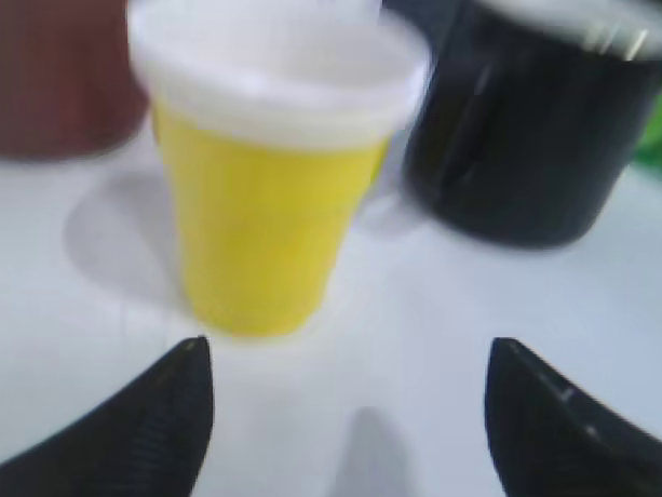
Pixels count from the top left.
[INFO] black mug pixel: column 530, row 133
[INFO] yellow cup pixel: column 272, row 218
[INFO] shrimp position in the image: not found
[INFO] true distance point column 91, row 39 to point column 318, row 250: 0.118 m
[INFO] point column 97, row 71 depth estimate: 0.198 m
